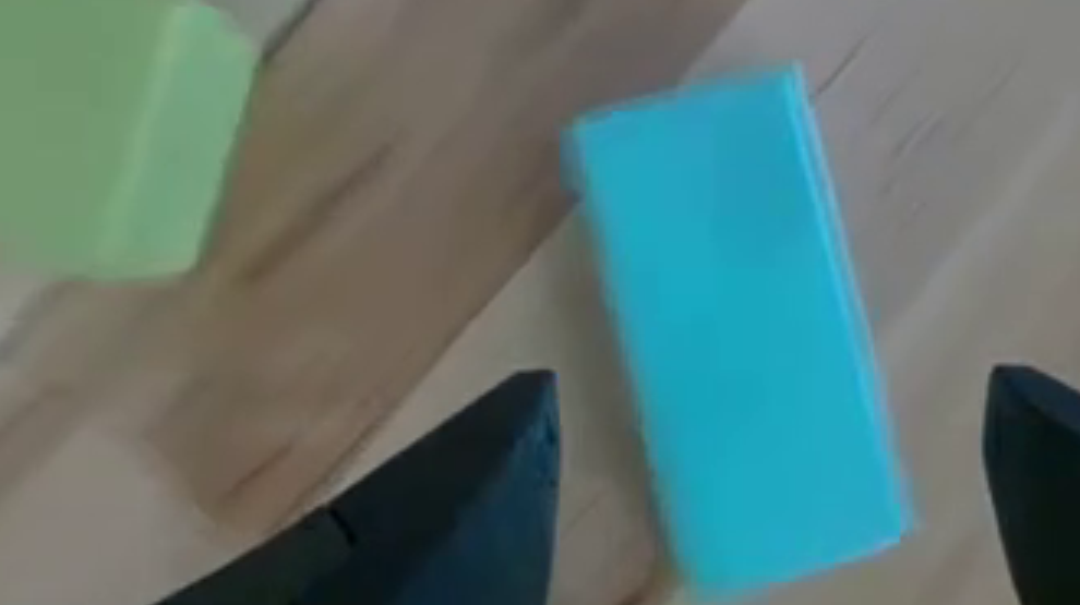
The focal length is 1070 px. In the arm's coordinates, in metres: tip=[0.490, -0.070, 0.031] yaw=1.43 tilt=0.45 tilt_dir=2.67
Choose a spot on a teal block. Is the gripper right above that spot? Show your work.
Teal block: pixel (698, 161)
Spot straight below the gripper: (745, 397)
Offset right in the picture ≈ -0.005 m
Offset up in the picture ≈ 0.029 m
Picture right, in the arm's axes = (cos(yaw), sin(yaw)) = (cos(1.43), sin(1.43)) = (0.140, 0.990)
Picture up, in the arm's axes = (-sin(yaw), cos(yaw)) = (-0.990, 0.140)
Move = offset right * picture right + offset up * picture up = -0.005 * (0.140, 0.990) + 0.029 * (-0.990, 0.140) = (-0.029, -0.001) m
Target = tip + move = (0.490, -0.070) + (-0.029, -0.001) = (0.461, -0.071) m
Distance to move = sqrt((-0.029)^2 + (-0.001)^2) = 0.029 m
Lined up (within 0.02 m)? 0.029 >= 0.02, so no
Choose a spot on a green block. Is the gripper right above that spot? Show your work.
Green block: pixel (44, 96)
Spot straight below the gripper: (745, 397)
Offset right in the picture ≈ -0.074 m
Offset up in the picture ≈ 0.032 m
Picture right, in the arm's axes = (cos(yaw), sin(yaw)) = (cos(1.43), sin(1.43)) = (0.140, 0.990)
Picture up, in the arm's axes = (-sin(yaw), cos(yaw)) = (-0.990, 0.140)
Move = offset right * picture right + offset up * picture up = -0.074 * (0.140, 0.990) + 0.032 * (-0.990, 0.140) = (-0.042, -0.069) m
Target = tip + move = (0.490, -0.070) + (-0.042, -0.069) = (0.448, -0.139) m
Distance to move = sqrt((-0.042)^2 + (-0.069)^2) = 0.081 m
Lined up (within 0.02 m)? 0.081 >= 0.02, so no
